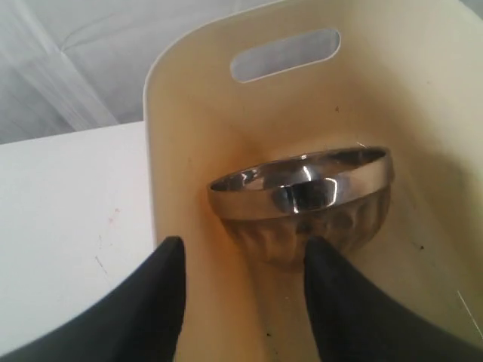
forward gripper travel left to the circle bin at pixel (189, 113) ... 15.1 centimetres
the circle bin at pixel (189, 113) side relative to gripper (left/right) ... Left
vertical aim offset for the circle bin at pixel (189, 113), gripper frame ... Up 1.5 centimetres
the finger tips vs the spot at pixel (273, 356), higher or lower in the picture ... Higher
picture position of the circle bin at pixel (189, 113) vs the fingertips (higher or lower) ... Higher
